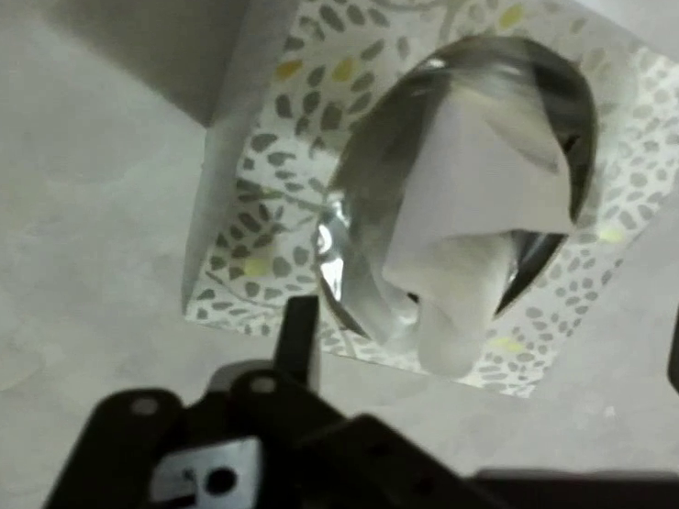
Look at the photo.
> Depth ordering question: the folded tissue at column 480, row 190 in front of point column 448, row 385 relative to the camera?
Yes
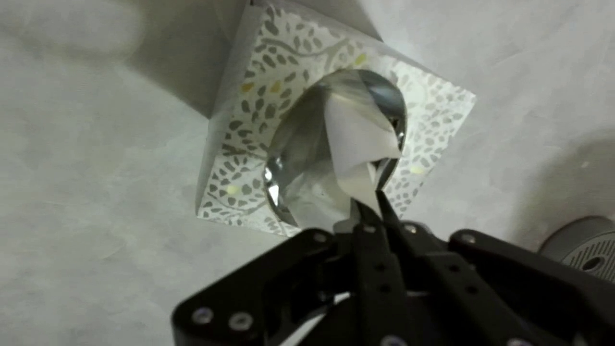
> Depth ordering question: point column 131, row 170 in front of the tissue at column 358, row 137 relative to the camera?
No
